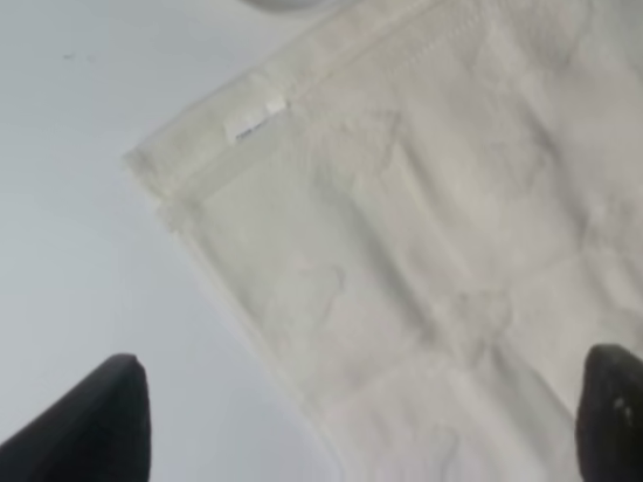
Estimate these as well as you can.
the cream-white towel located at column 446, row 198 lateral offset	4.3cm right
